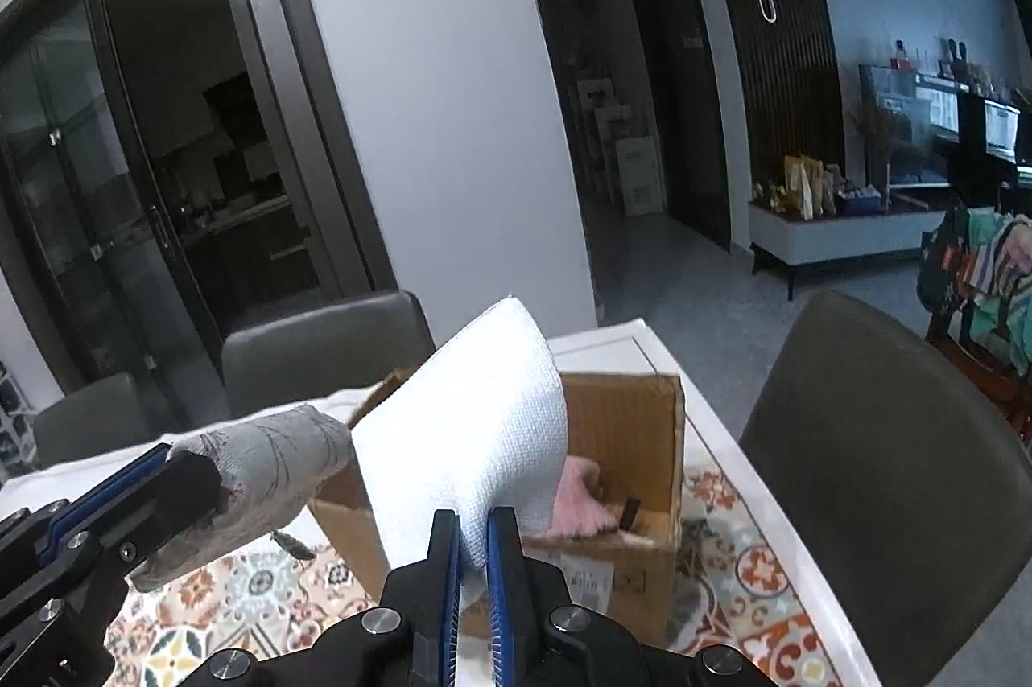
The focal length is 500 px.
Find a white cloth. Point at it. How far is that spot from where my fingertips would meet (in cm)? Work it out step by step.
Where the fingertips would meet: at (475, 529), depth ≈ 12.9 cm
White cloth: at (470, 439), depth ≈ 12.6 cm
Forward = object depth - fingertip depth = 12.6 - 12.9 = -0.3 cm
Right of the fingertips ≈ -0.1 cm
Down from the fingertips ≈ -2.5 cm
Total distance = sqrt(forward^2 + right^2 + down^2) = sqrt((-0.3)^2 + (-0.1)^2 + (-2.5)^2) = 2.5 cm
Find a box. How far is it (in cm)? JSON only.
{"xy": [622, 421], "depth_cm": 34.5}
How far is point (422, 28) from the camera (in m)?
1.048
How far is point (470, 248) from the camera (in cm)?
141.1
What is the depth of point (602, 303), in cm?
231.1
